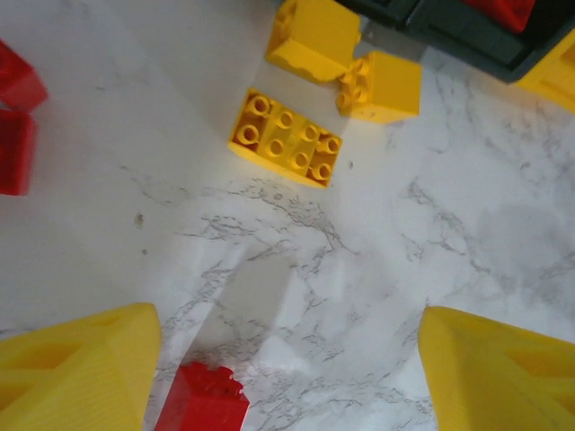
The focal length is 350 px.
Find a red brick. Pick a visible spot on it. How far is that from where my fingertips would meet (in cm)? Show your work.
Where the fingertips would meet: pixel (289, 323), depth ≈ 9.5 cm
Red brick: pixel (205, 400), depth ≈ 16.4 cm
Forward = object depth - fingertip depth = 16.4 - 9.5 = 6.9 cm
Right of the fingertips ≈ -3.9 cm
Down from the fingertips ≈ 5.8 cm
Distance = √(forward² + right² + down²) = √(6.9² + (-3.9)² + 5.8²) = 9.8 cm
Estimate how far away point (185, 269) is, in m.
0.189
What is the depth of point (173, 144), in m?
0.182
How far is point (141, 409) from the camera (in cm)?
8.6
